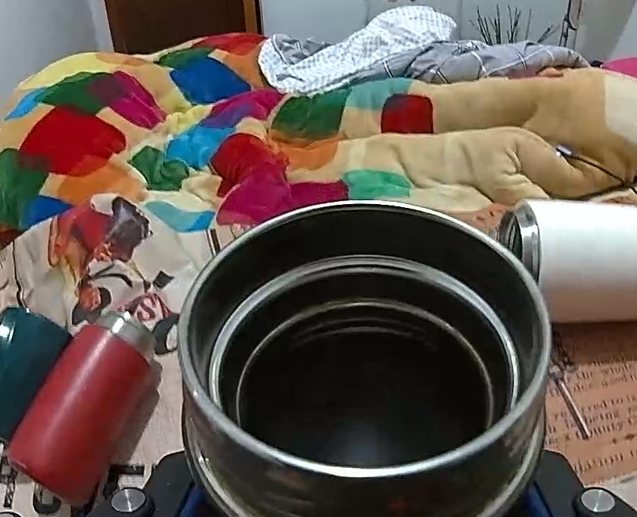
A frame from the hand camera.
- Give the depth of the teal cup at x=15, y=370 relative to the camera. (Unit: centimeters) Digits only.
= 25.2
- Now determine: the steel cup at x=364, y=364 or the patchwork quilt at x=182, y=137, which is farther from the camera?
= patchwork quilt
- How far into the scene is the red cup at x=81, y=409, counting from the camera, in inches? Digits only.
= 9.5
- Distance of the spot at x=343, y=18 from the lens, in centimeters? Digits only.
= 189.8
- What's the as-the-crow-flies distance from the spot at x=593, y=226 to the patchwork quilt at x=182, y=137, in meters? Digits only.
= 0.688
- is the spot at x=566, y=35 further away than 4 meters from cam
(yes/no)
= no
